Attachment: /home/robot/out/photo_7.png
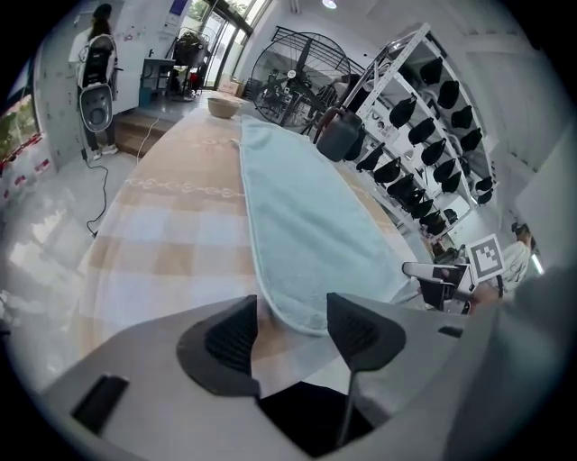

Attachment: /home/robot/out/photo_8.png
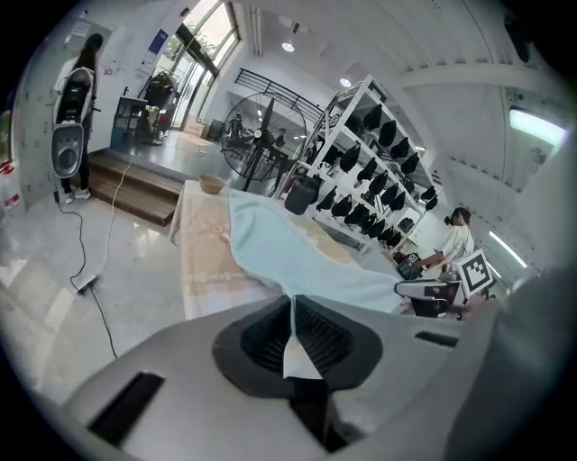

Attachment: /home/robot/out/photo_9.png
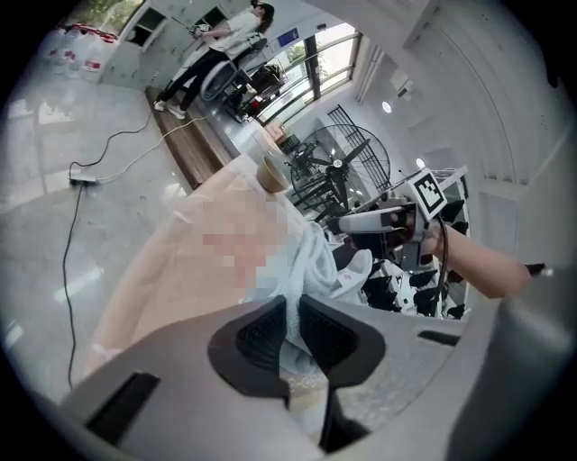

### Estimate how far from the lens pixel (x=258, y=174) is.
About 0.349 metres from the camera.

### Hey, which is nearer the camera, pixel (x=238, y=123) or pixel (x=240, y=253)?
Pixel (x=240, y=253).

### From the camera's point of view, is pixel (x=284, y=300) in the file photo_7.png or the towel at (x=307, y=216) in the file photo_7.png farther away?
The towel at (x=307, y=216) in the file photo_7.png is more distant.

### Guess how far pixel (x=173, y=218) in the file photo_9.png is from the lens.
0.118 metres or so.

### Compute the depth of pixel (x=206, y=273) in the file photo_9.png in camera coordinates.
It's about 0.123 metres away.

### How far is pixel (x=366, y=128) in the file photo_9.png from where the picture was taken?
It's about 4.896 metres away.

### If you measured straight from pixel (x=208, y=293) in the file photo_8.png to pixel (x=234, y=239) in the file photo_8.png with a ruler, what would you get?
Somewhere around 0.175 metres.

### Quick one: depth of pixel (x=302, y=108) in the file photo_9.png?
It's roughly 4.496 metres from the lens.

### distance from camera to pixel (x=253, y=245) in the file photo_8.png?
Roughly 0.383 metres from the viewpoint.

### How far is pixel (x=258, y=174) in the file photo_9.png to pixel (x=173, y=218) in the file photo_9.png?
Approximately 0.271 metres.

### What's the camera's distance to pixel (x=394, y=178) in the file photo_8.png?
Estimated at 1.224 metres.

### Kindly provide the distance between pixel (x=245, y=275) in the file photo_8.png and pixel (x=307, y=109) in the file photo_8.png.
7.171 metres

